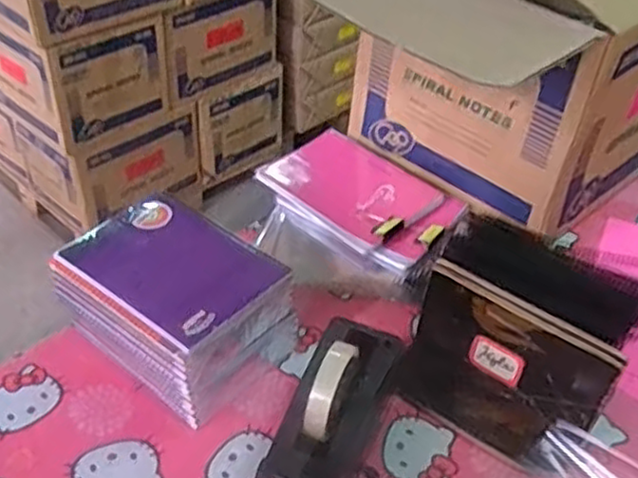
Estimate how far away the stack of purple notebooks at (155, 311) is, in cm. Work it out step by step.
Edges: (56, 251), (223, 393)
Physical size ≈ 23.5 cm
Apparent size = √((223 − 56)² + (393 − 251)²) = 219 px
Focal length ≈ 730 px
Distance from the camera = focal length × physical size / apparent size = 730 × 23.5 / 219 = 78.3 cm
